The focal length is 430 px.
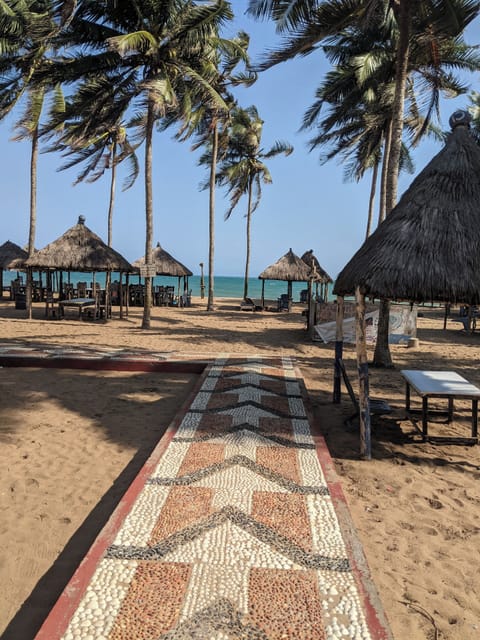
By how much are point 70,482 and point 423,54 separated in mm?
11338

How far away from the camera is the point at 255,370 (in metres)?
7.82

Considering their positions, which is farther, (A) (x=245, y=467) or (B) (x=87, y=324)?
(B) (x=87, y=324)

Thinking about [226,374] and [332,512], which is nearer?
[332,512]

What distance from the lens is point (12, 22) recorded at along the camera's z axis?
45.2ft

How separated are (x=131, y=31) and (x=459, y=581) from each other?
14.4 metres

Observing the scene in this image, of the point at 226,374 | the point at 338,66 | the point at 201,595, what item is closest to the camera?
the point at 201,595

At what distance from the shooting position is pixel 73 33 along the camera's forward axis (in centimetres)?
1200

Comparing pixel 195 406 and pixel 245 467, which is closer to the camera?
pixel 245 467

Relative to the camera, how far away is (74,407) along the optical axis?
230 inches

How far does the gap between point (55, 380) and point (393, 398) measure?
5.48 metres

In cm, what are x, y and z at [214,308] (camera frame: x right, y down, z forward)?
(-135, -61, 2270)

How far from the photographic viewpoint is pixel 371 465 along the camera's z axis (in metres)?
4.24

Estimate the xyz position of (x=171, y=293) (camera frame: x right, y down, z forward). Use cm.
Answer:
(-371, -144, 2330)

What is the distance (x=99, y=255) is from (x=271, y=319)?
7170 mm

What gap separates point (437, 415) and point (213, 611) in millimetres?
4550

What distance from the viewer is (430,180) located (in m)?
4.66

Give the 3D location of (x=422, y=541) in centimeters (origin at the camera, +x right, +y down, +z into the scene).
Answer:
(128, 155, 302)

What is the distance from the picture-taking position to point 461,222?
4312 millimetres

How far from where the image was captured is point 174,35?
39.5ft

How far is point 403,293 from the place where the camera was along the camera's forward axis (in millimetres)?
4102

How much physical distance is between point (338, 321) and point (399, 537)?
11.4 feet

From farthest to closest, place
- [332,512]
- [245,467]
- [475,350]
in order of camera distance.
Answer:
[475,350] > [245,467] > [332,512]
